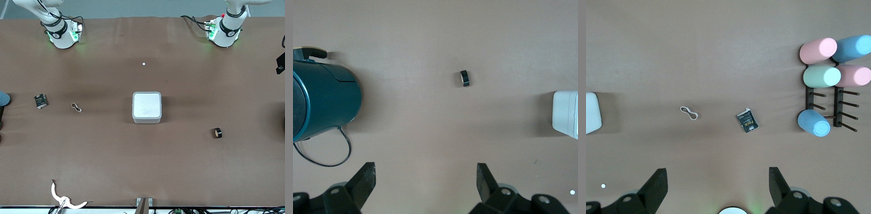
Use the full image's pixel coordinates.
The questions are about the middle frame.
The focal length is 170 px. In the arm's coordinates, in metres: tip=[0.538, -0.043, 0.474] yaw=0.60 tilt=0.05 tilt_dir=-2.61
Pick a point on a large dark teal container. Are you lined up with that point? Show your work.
Large dark teal container: pixel (324, 104)
Spot straight below the gripper: (440, 114)
Gap right in the picture ≈ -0.288 m
Gap up in the picture ≈ 0.053 m
Picture right, in the arm's axes = (cos(yaw), sin(yaw)) = (cos(0.60), sin(0.60)) = (0.825, 0.565)
Picture up, in the arm's axes = (-sin(yaw), cos(yaw)) = (-0.565, 0.825)
Move = gap right * picture right + gap up * picture up = -0.288 * (0.825, 0.565) + 0.053 * (-0.565, 0.825) = (-0.268, -0.119) m
Goal = tip + move = (0.538, -0.043) + (-0.268, -0.119) = (0.270, -0.162) m
Distance to move = sqrt((-0.268)^2 + (-0.119)^2) = 0.293 m
Lined up (within 0.02 m)? 0.293 >= 0.02, so no
